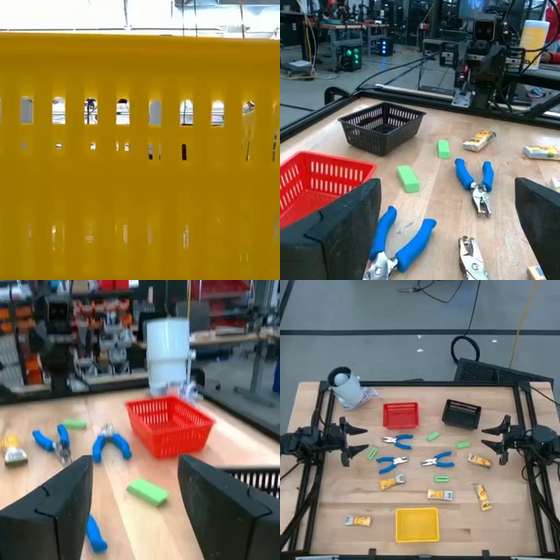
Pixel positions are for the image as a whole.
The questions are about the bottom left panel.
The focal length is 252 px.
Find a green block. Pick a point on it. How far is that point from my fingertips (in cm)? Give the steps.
Where the fingertips would meet: at (136, 464), depth ≈ 10.9 cm
Green block: at (148, 492), depth ≈ 33.4 cm
Forward = object depth − fingertip depth = 33.4 − 10.9 = 22.5 cm
Right of the fingertips ≈ 3.7 cm
Down from the fingertips ≈ 7.5 cm
Total distance = √(forward² + right² + down²) = √(22.5² + 3.7² + 7.5²) = 24.0 cm
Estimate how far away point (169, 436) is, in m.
0.399
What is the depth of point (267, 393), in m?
2.998
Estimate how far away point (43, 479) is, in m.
0.383
